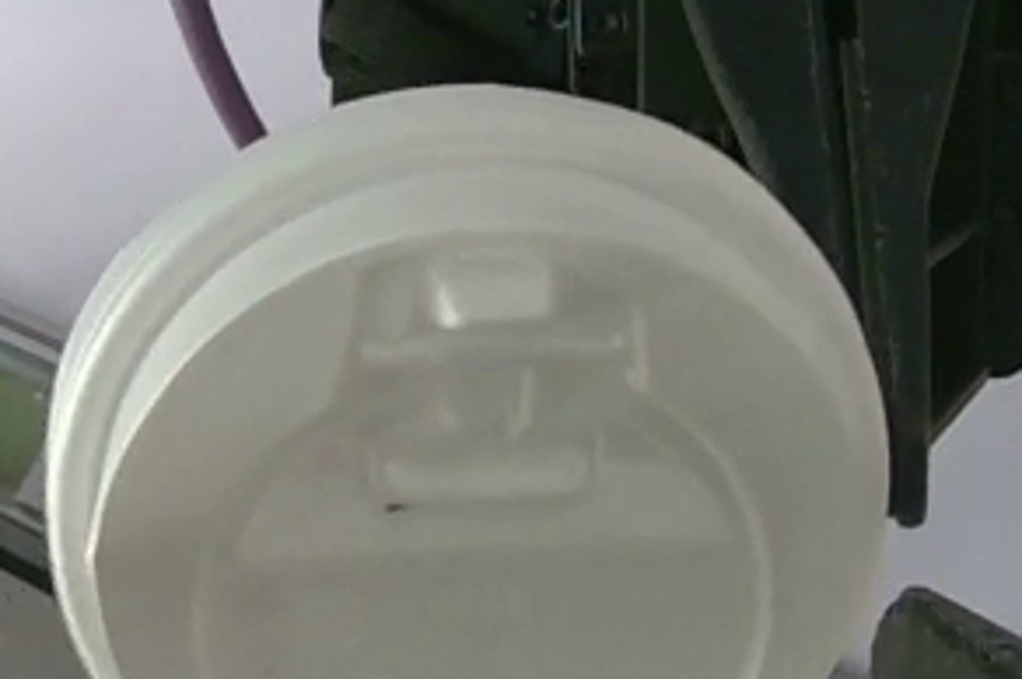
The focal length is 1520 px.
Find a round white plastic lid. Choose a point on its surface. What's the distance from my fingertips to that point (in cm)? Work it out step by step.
Where the fingertips would meet: at (436, 603), depth ≈ 14.9 cm
Round white plastic lid: at (467, 414), depth ≈ 13.6 cm
Ahead = object depth - fingertip depth = 13.6 - 14.9 = -1.3 cm
Right of the fingertips ≈ 0.3 cm
Down from the fingertips ≈ -1.8 cm
Distance = √(ahead² + right² + down²) = √((-1.3)² + 0.3² + (-1.8)²) = 2.2 cm
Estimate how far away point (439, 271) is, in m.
0.13
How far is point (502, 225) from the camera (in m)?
0.13
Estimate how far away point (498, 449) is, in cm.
13.8
